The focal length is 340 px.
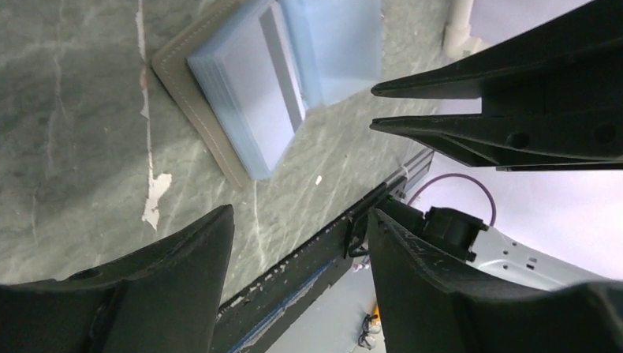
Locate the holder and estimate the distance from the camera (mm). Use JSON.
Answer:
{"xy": [193, 100], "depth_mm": 167}

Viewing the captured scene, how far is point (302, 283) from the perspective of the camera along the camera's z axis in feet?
1.315

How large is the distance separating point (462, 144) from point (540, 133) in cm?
4.5

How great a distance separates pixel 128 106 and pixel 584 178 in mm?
736

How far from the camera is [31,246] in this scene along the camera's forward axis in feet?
0.456

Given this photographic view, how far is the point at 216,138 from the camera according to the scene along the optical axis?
0.616 ft

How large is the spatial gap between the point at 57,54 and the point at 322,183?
25.2 cm

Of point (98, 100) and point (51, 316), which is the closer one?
point (51, 316)

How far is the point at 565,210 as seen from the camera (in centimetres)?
64.0

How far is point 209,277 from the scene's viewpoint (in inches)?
4.46

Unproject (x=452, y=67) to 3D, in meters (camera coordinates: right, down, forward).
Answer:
(0.076, -0.059, 0.181)

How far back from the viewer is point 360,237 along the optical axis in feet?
1.580

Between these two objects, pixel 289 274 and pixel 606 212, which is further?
pixel 606 212

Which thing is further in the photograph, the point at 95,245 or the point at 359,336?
the point at 359,336

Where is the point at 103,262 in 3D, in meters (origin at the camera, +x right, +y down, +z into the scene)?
(-0.104, 0.043, 0.170)

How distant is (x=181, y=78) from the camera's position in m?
0.159

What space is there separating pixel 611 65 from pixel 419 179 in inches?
23.00

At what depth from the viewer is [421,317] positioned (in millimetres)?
74
